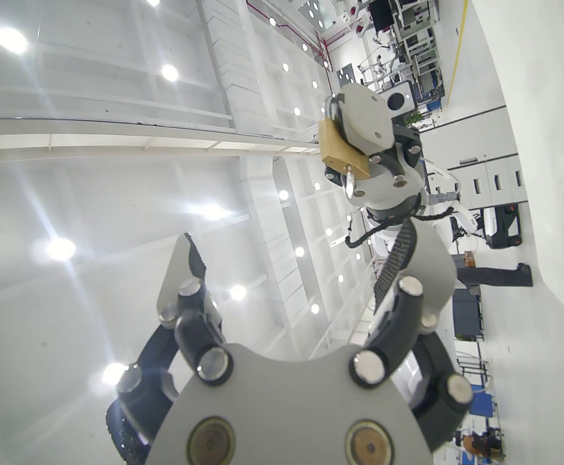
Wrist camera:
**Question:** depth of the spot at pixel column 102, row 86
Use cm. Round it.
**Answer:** 287 cm

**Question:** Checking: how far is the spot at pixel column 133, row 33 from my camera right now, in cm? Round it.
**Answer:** 321 cm

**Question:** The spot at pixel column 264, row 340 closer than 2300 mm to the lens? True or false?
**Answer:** False

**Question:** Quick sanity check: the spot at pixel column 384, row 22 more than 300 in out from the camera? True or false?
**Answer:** False

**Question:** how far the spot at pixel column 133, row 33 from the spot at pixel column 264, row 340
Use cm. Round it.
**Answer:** 620 cm

